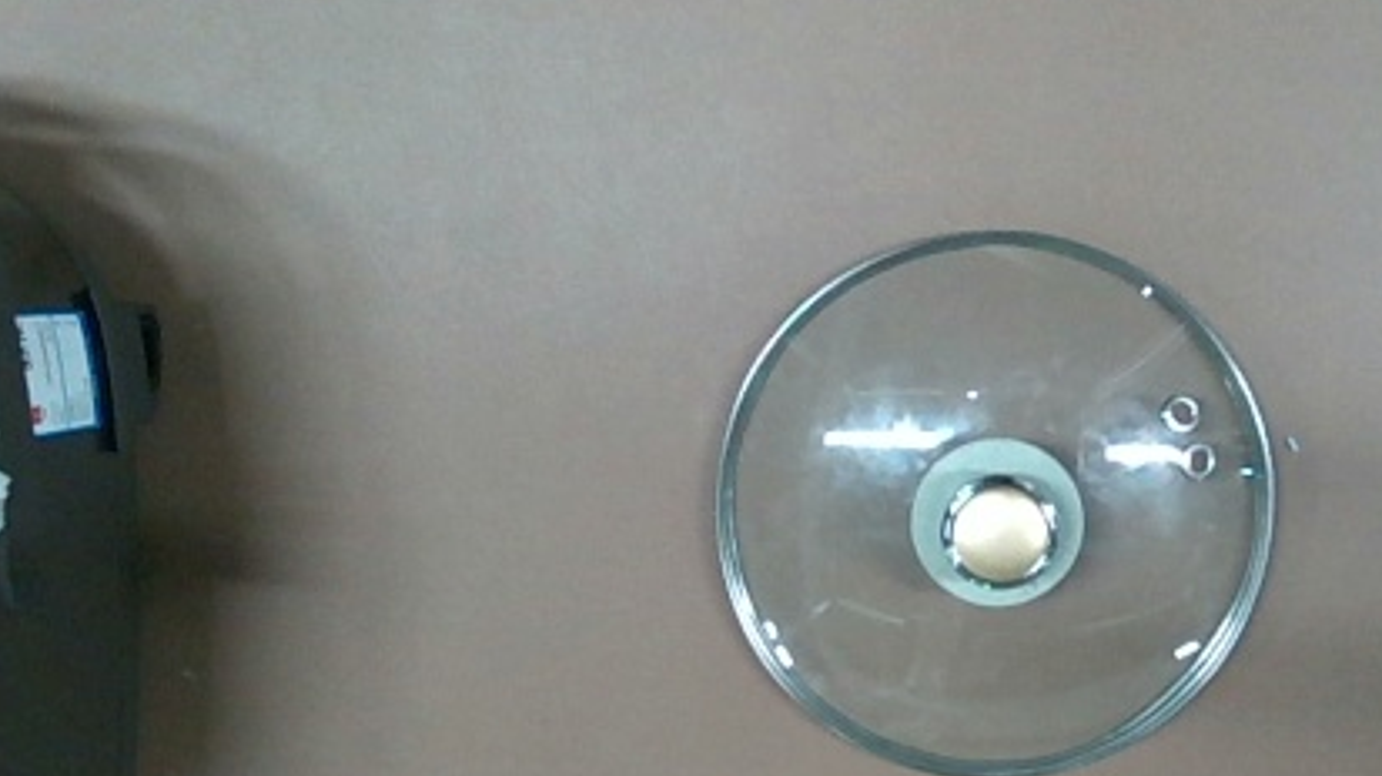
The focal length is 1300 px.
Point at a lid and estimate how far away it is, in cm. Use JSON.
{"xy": [998, 486], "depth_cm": 51.0}
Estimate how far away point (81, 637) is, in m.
0.495
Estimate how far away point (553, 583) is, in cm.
58.0
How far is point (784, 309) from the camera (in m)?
0.557
